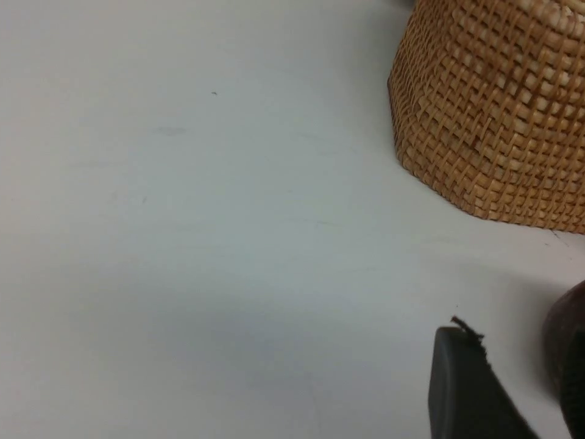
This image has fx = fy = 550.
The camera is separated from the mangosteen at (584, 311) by 217mm.
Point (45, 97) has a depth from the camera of 305mm.
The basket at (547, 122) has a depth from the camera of 260mm.
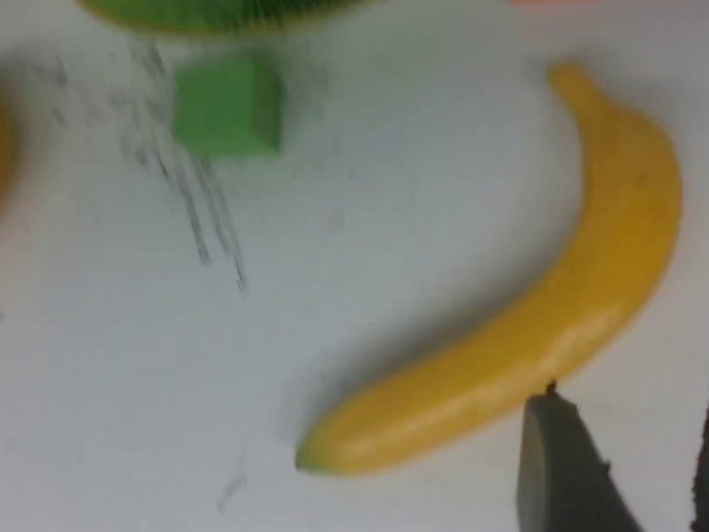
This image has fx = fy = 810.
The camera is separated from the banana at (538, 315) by 270mm.
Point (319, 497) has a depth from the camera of 311mm.
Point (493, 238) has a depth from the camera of 312mm.
